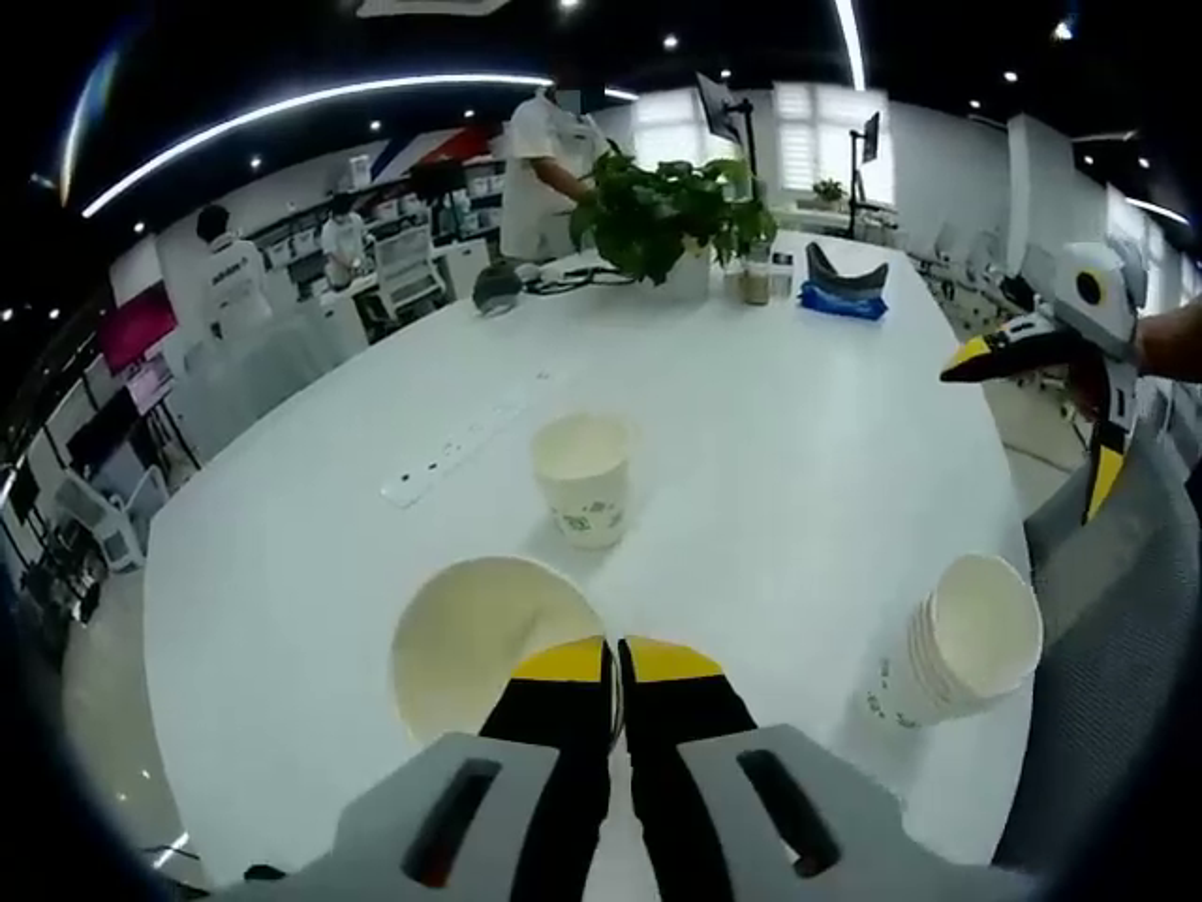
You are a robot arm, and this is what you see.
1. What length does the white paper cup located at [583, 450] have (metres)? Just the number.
0.097
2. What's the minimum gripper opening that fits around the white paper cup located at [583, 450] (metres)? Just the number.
0.060
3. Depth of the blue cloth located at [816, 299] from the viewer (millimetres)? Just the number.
644
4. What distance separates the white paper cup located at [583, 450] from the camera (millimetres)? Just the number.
264
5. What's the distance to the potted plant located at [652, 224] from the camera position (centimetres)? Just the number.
58.2
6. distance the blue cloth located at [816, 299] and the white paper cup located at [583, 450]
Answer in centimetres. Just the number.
62.7
